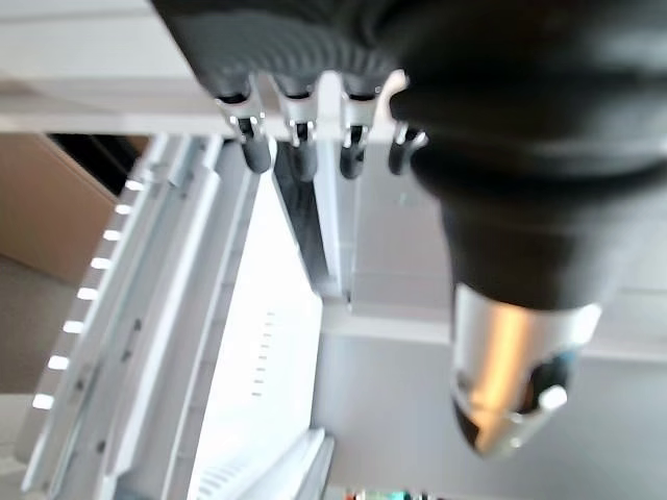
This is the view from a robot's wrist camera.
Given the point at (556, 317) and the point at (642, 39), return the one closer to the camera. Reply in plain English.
The closer one is the point at (642, 39).
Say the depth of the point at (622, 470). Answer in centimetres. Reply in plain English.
Maybe 83.2 centimetres.
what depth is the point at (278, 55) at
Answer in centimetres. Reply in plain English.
Depth: 7.1 centimetres.
